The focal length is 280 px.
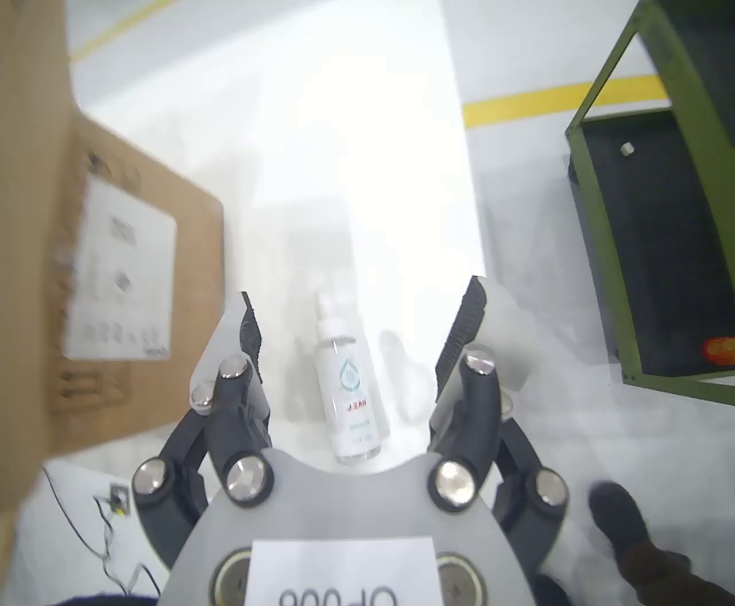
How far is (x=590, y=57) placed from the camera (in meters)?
0.788

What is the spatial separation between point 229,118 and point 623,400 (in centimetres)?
104.3

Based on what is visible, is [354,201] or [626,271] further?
[626,271]

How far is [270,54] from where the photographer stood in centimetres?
34.6

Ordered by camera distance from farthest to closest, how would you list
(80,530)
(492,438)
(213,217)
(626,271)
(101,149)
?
1. (80,530)
2. (626,271)
3. (213,217)
4. (101,149)
5. (492,438)

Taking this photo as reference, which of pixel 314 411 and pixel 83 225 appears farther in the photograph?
pixel 314 411

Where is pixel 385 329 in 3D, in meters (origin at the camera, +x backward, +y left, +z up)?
(-0.253, -0.028, -0.032)

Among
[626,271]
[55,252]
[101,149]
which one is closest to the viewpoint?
[55,252]

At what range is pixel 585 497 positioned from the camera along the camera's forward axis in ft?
2.104

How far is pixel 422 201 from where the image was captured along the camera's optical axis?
0.260 metres

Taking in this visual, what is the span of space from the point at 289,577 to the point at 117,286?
9.19 inches

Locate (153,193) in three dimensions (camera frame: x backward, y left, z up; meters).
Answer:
(-0.243, 0.179, 0.091)

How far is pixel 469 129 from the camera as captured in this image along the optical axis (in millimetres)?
870

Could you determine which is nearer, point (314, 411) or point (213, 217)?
point (314, 411)

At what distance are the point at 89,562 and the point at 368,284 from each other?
1785mm

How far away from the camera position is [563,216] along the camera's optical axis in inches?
29.84

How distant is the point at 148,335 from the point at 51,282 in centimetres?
7.4

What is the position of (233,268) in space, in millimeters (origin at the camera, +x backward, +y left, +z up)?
(-317, 137, 30)

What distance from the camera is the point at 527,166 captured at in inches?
31.61

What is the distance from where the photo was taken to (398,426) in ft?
0.772

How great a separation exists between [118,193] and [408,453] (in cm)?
31.6

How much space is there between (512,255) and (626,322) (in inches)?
12.46

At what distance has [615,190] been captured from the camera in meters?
0.613
